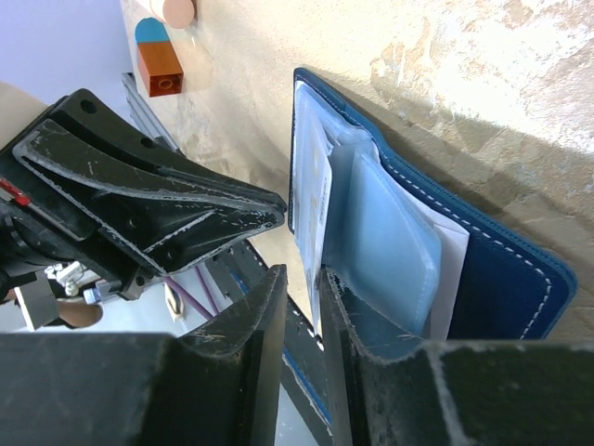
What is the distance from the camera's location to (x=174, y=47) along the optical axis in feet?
1.130

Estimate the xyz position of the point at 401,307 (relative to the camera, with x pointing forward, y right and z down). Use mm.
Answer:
(115, 31, 25)

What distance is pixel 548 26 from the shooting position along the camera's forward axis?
0.298 feet

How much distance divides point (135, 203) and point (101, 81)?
511mm

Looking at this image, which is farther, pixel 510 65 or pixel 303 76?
pixel 303 76

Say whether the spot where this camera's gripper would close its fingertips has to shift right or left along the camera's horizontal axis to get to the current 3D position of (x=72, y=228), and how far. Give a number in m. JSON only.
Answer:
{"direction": "left", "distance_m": 0.111}

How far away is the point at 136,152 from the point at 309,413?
24.6 cm

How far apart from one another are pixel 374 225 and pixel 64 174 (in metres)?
0.138

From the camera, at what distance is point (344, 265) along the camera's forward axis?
15.1 centimetres

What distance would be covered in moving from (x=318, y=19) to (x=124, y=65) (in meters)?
0.551

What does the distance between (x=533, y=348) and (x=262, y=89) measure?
221 millimetres

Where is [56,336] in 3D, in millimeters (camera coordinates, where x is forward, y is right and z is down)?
(34, -24, 10)

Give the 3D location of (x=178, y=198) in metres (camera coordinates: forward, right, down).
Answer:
(0.181, -0.063, -0.015)

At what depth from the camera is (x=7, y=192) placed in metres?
0.159

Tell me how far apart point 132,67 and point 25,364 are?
2.239 ft

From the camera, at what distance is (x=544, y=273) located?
9.4cm

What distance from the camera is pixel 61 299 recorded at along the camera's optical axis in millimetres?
1311

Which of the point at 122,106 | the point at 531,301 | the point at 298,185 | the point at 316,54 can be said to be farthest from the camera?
the point at 122,106

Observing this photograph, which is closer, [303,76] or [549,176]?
[549,176]

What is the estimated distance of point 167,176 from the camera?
0.189 metres

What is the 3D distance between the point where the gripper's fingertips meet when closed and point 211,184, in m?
0.074

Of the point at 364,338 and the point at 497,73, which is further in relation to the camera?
the point at 497,73

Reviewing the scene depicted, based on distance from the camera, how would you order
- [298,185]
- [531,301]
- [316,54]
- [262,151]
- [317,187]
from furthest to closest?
[262,151], [298,185], [316,54], [317,187], [531,301]

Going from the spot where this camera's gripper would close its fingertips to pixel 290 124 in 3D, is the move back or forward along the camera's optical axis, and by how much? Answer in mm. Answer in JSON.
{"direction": "forward", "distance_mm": 59}

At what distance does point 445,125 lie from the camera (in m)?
0.124

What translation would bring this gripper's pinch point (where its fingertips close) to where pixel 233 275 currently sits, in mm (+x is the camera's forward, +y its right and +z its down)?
(232, -72, 31)

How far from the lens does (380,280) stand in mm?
125
